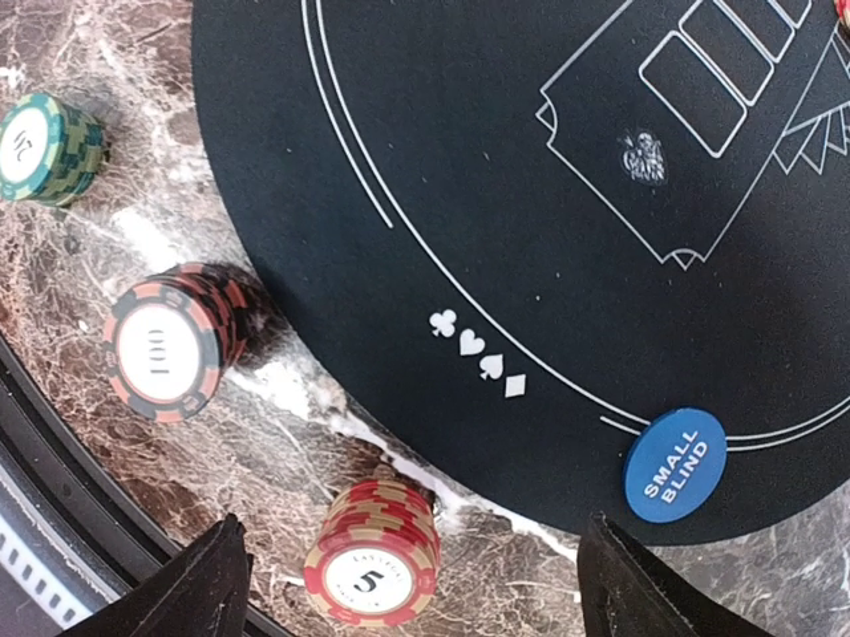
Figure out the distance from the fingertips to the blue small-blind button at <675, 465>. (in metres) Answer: 0.116m.
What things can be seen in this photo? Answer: There are stacks of green, orange-and-black and red poker chips, a blue disc reading SMALL BLIND, and a black card-game mat on a marbled surface.
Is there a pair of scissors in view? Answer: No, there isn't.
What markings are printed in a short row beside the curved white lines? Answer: A white club, heart, spade and diamond are printed in a row.
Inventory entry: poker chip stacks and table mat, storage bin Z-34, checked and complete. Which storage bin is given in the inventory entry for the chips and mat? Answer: Bin Z-34
